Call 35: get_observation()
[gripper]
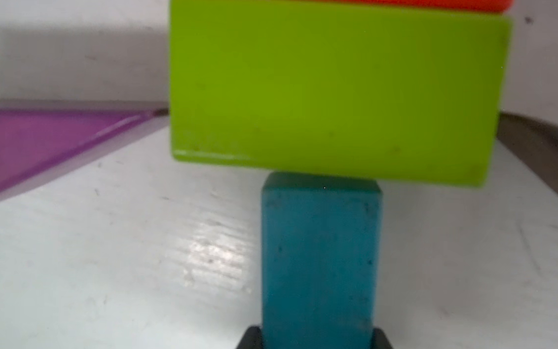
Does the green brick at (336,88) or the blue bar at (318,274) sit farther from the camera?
The blue bar
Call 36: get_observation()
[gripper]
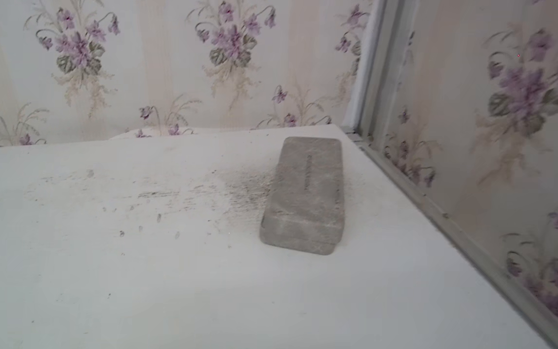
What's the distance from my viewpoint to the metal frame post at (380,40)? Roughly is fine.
555 mm
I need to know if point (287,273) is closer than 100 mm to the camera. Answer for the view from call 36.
No
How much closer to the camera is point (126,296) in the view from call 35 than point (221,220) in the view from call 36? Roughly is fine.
211 mm
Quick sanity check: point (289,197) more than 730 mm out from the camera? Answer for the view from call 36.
No
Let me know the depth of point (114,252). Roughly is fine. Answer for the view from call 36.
267 mm
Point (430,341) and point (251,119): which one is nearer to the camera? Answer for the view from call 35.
Point (251,119)
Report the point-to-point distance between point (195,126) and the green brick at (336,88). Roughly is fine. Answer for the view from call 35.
27 mm
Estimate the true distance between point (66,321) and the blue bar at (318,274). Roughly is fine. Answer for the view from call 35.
87 mm
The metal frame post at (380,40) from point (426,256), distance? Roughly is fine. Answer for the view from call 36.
355 mm
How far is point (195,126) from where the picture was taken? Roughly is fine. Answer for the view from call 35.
64 mm
